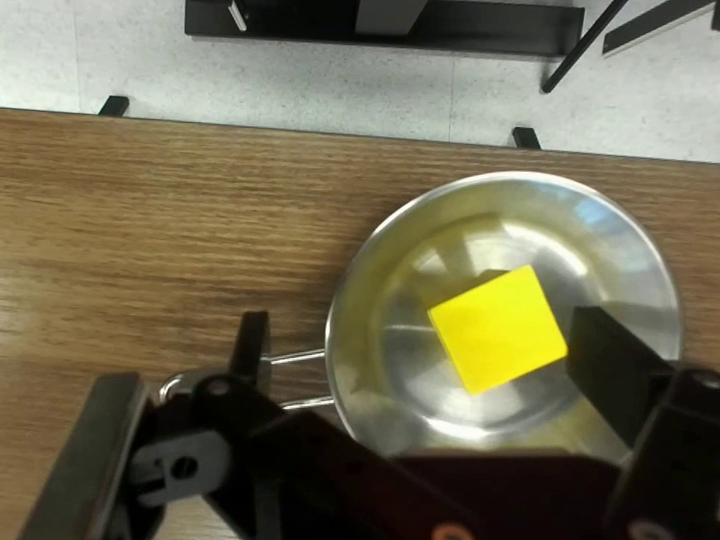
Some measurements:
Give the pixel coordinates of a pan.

623,251

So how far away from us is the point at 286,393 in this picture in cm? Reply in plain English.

24.1cm or so.

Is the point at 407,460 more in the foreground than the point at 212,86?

yes

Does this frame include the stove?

no

